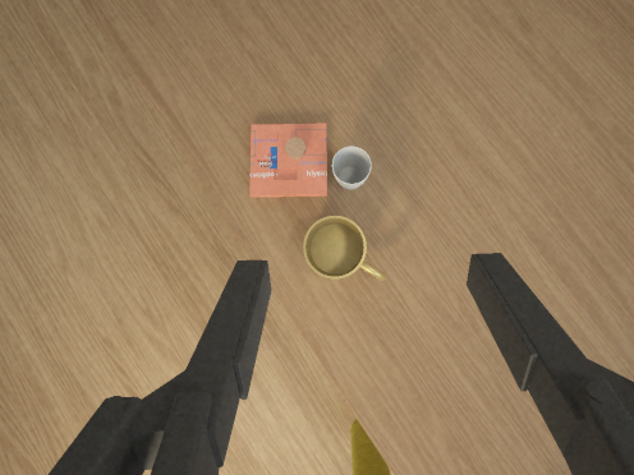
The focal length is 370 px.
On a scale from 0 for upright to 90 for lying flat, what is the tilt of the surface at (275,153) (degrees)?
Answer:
90°
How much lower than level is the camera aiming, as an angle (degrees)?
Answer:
85°
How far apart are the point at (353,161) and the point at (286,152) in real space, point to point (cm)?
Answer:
9 centimetres
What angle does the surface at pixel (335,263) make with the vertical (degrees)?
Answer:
90°
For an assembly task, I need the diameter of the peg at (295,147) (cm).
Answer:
3 centimetres
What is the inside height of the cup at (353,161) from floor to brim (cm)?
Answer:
7 centimetres
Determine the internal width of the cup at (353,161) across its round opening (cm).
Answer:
5 centimetres
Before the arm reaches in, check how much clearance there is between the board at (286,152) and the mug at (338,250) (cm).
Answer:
4 centimetres
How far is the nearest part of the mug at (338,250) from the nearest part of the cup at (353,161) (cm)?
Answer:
4 centimetres
